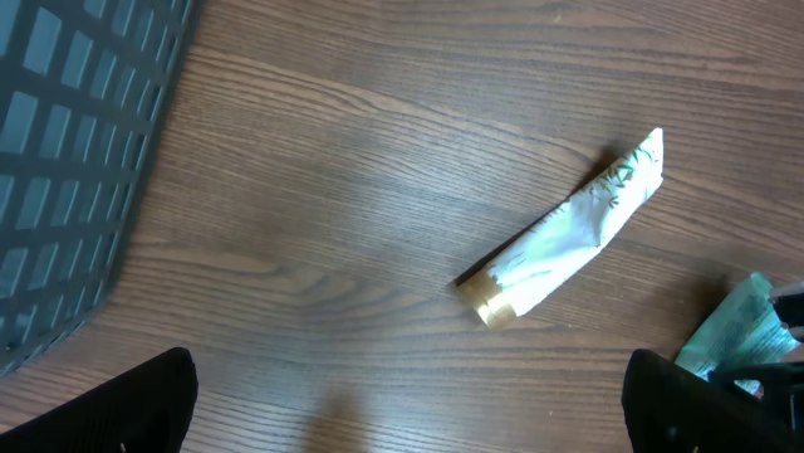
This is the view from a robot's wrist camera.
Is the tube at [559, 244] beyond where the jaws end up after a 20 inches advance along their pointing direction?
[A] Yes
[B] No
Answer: B
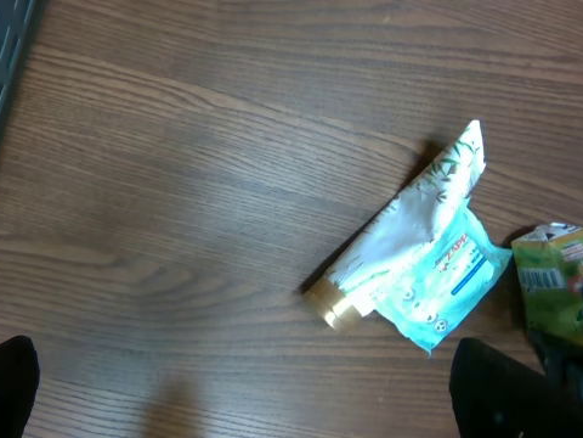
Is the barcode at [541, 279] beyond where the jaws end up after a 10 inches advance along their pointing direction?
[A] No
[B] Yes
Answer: A
